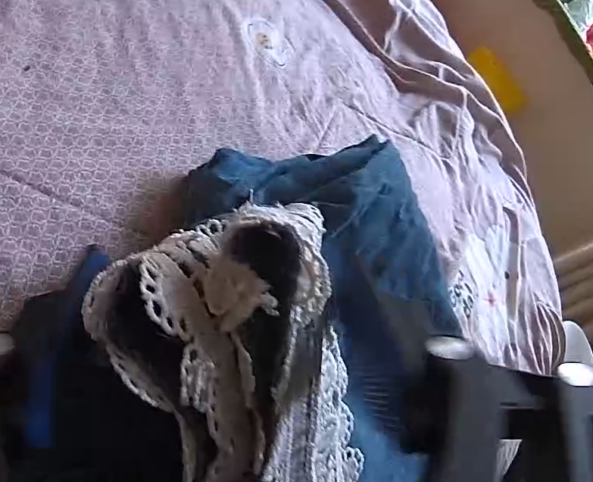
### Could you work out the distance between the surface at (62, 286) and the surface at (188, 283)? Give it in cm. Answer in JSON.
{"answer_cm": 5.9}

### Tell me if the surface at (229, 248) is beyond 20 cm from the camera. Answer in JSON.
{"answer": false}

### which is deeper the surface at (485, 62) or the surface at (62, 286)
Answer in JSON.
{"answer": "surface at (485, 62)"}

### Could you figure out which of the surface at (407, 94) and the surface at (188, 283) is farther away? Answer in JSON.
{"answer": "surface at (407, 94)"}

### Say the depth of the surface at (26, 230). Give it in cm. Answer in JSON.
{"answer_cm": 12.3}

### depth from camera for the surface at (578, 343)
Give it in cm. Answer in JSON.
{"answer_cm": 74.9}

